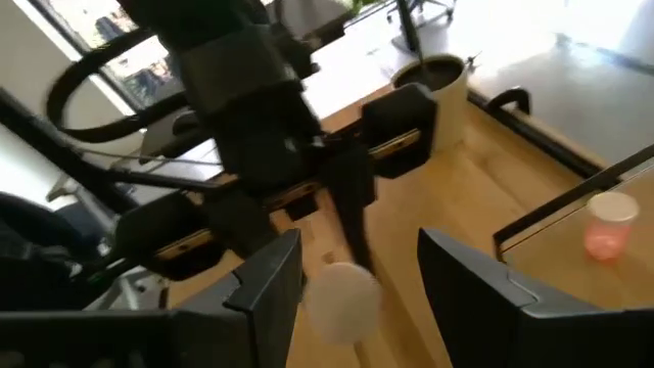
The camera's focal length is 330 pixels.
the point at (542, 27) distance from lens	225 centimetres
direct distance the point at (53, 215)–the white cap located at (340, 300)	161 centimetres
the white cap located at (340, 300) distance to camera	12 centimetres
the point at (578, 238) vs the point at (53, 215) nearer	the point at (578, 238)
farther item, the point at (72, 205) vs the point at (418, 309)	the point at (72, 205)
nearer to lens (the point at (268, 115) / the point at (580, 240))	the point at (268, 115)
